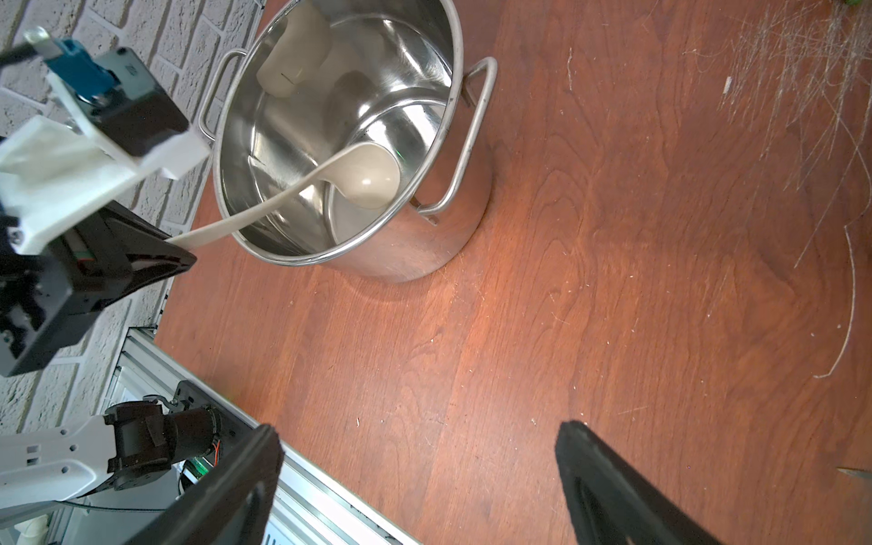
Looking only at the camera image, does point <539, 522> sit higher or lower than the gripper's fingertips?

lower

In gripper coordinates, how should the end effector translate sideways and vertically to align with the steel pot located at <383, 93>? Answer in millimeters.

left by 55; up by 99

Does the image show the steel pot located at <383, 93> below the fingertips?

no

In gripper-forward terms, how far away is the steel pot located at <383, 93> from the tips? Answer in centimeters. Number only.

39.6

